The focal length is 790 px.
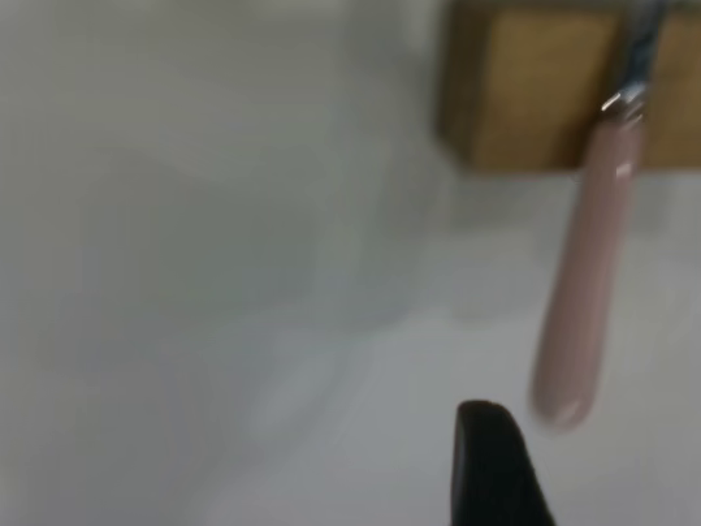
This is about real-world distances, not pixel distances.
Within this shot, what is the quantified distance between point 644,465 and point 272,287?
127 mm

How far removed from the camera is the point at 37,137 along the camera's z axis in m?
0.18

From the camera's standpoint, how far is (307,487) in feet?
0.74

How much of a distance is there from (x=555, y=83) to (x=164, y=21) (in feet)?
0.27

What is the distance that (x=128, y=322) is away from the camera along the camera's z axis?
0.20m

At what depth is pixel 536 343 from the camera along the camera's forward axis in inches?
8.58

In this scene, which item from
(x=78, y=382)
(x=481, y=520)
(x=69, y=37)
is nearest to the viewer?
(x=481, y=520)

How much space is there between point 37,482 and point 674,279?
0.587 ft

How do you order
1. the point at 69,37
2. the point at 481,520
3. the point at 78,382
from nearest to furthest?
the point at 481,520 < the point at 69,37 < the point at 78,382

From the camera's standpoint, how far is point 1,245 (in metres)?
0.19

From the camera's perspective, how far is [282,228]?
0.20 meters

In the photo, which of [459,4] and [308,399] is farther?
[308,399]

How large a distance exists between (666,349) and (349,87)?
11.7 centimetres

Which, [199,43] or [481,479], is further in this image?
[199,43]

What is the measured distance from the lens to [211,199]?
190 mm

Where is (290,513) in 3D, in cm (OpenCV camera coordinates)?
(-1.7, 7.2, 22.8)

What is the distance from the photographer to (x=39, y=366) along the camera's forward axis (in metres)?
0.20

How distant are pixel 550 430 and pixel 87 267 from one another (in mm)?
135

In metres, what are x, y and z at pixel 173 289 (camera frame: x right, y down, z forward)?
(-0.044, 0.007, 0.197)

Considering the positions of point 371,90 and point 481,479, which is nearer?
point 481,479

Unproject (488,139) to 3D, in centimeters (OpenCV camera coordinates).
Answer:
(2.7, -2.4, 15.9)

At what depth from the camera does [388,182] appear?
7.68 inches

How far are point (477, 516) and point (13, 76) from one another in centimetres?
13.8
